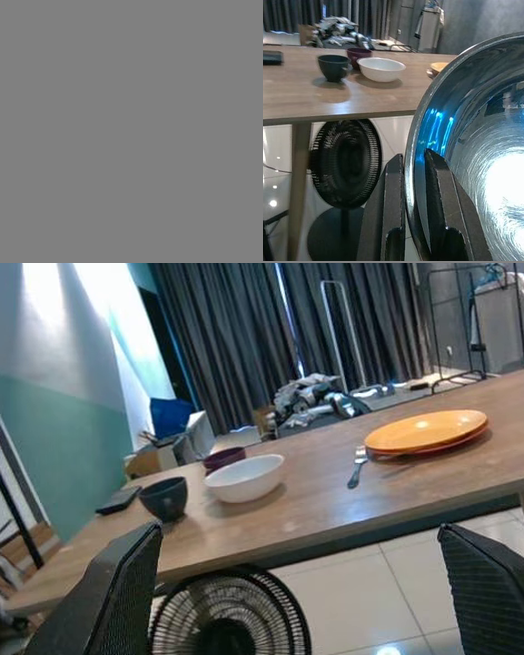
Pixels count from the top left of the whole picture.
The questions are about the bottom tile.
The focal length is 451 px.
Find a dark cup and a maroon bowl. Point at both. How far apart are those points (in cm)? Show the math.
Dark cup: at (165, 497), depth ≈ 73.9 cm
Maroon bowl: at (224, 457), depth ≈ 91.1 cm
Offset in the image plane ≈ 11.4 cm
Depth offset = 91.1 - 73.9 = 17.2 cm
Straight-line distance = √(offset in the image plane² + depth offset²) = √(11.4² + 17.2²) = 20.6 cm
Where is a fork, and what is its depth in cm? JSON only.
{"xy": [358, 462], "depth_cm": 76.3}
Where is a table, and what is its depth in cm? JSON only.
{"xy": [319, 513], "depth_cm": 61.0}
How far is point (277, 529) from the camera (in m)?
0.598
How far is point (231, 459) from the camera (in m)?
0.898
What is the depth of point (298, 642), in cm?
80.1
